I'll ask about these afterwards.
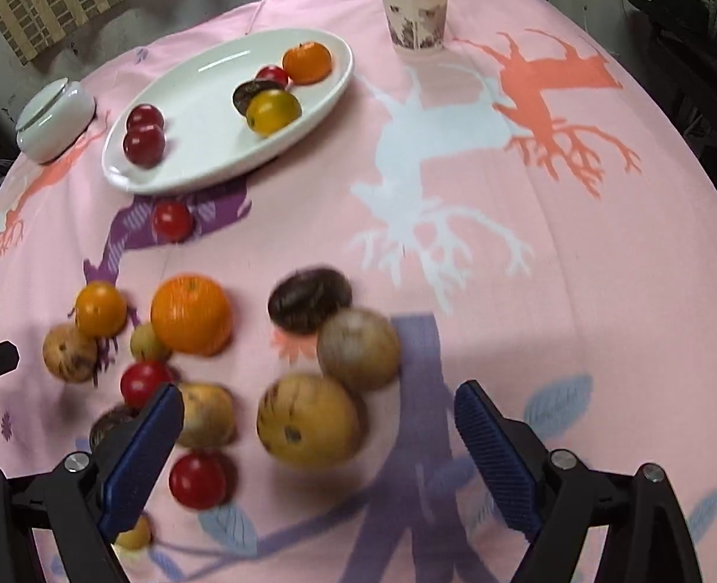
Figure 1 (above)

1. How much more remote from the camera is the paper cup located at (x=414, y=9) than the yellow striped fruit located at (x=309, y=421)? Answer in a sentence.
In this image, the paper cup located at (x=414, y=9) is behind the yellow striped fruit located at (x=309, y=421) by roughly 0.108 meters.
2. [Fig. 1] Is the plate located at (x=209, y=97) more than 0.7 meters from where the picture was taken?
no
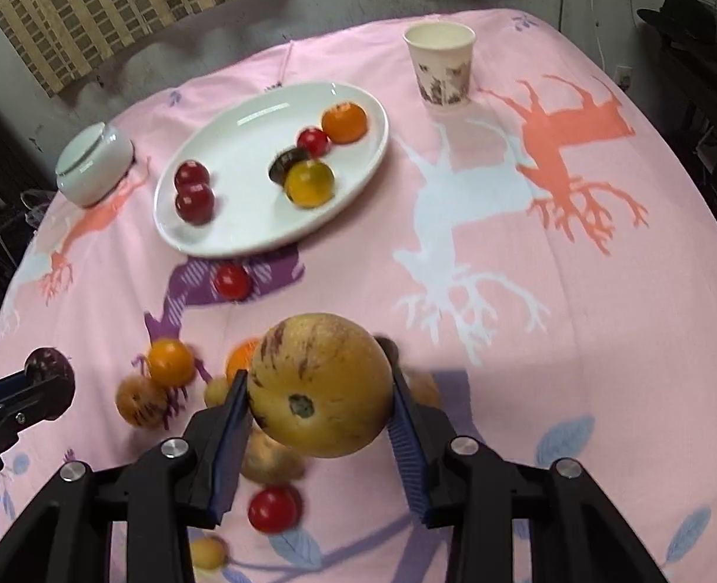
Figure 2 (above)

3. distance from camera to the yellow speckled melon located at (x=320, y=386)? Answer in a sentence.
From where the picture was taken, the yellow speckled melon located at (x=320, y=386) is about 0.093 meters away.
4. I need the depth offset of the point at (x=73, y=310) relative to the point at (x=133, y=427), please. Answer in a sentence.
Depth-wise, the point at (x=73, y=310) exceeds the point at (x=133, y=427) by 0.084 meters.
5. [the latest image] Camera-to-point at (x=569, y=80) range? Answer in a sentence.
The point at (x=569, y=80) lies at roughly 0.313 meters from the camera.
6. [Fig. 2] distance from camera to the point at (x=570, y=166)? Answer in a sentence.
Seen from the camera, the point at (x=570, y=166) lies at a depth of 0.264 meters.
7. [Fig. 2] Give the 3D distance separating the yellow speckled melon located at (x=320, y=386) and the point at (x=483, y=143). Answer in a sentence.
The real-world distance between the yellow speckled melon located at (x=320, y=386) and the point at (x=483, y=143) is approximately 0.295 meters.
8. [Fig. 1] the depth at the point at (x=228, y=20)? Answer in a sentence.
The picture puts the point at (x=228, y=20) at a depth of 0.422 meters.
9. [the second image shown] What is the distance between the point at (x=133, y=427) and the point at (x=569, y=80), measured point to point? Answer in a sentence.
The actual distance between the point at (x=133, y=427) and the point at (x=569, y=80) is close to 0.566 meters.
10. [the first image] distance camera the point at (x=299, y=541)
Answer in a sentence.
The estimated depth of the point at (x=299, y=541) from the camera is 0.145 meters.
